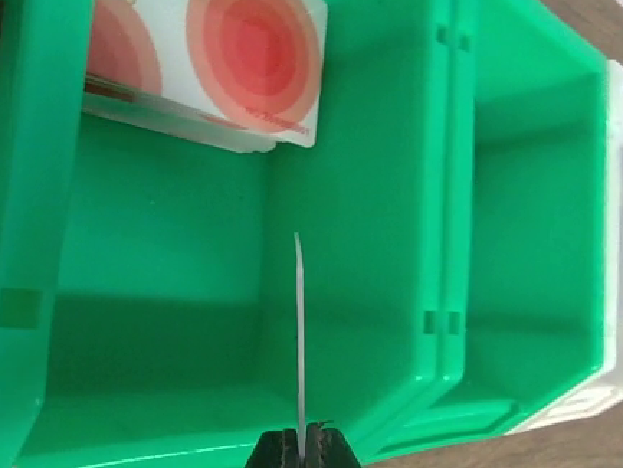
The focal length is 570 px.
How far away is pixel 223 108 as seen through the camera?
17.3 cm

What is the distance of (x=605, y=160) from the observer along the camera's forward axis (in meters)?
0.254

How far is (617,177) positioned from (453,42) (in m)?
0.129

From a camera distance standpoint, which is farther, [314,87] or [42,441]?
[314,87]

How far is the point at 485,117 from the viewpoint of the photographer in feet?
0.957

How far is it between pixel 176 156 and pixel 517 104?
0.174 metres

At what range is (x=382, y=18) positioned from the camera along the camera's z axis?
0.621 feet

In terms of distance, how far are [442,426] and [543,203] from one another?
114mm

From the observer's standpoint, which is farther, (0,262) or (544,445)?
(544,445)

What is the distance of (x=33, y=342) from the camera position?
9.5 cm

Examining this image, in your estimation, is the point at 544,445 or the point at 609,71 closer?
the point at 609,71

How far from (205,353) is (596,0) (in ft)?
1.400

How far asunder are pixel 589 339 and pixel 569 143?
0.089 m

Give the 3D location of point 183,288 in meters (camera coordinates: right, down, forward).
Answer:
(-0.045, 0.019, 0.198)

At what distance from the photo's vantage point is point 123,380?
182 millimetres

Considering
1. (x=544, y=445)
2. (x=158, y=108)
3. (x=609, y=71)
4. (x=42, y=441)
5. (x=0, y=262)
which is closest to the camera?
(x=0, y=262)

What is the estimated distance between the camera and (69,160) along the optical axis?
0.100m

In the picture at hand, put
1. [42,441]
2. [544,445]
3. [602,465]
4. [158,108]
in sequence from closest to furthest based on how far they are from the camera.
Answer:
[42,441] < [158,108] < [544,445] < [602,465]

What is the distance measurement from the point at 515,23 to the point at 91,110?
0.158 metres

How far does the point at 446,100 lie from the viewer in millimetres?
178

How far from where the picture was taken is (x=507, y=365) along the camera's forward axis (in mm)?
269

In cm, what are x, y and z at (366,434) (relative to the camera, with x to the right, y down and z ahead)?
(1.8, 6.6, 18.3)

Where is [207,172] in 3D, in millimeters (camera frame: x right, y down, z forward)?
(-38, -22, 207)
